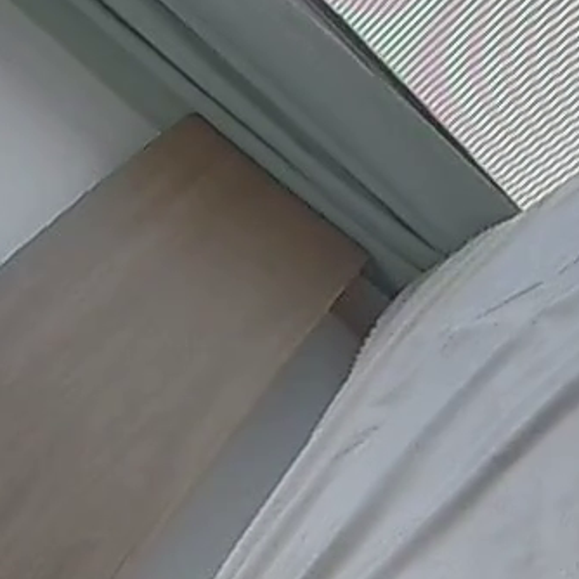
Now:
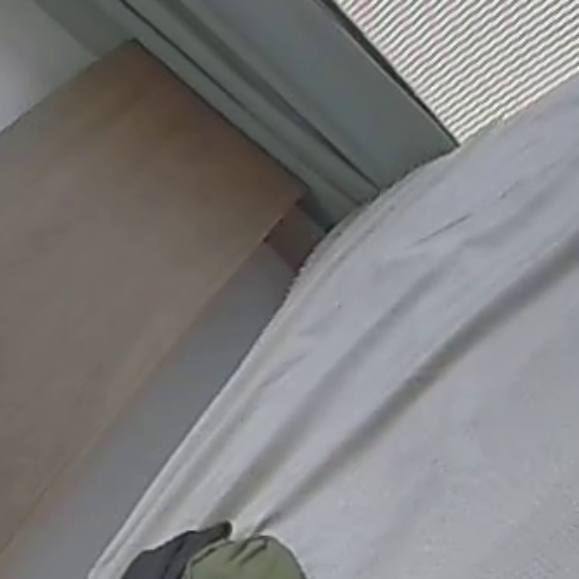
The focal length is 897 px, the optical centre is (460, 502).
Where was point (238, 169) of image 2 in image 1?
[302, 238]
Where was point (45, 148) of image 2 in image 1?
[113, 221]
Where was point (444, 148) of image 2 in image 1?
[506, 214]
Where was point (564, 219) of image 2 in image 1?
out of view
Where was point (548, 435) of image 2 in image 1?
out of view
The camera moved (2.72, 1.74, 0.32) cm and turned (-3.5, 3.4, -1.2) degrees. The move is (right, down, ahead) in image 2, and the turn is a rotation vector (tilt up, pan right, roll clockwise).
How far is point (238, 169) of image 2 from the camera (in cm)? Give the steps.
In image 1: (302, 238)
Lens distortion: too large to triangulate
Depth by eye ≈ 139.6 cm
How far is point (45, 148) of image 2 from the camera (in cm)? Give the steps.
In image 1: (113, 221)
Lens distortion: too large to triangulate
Depth by eye ≈ 118.2 cm
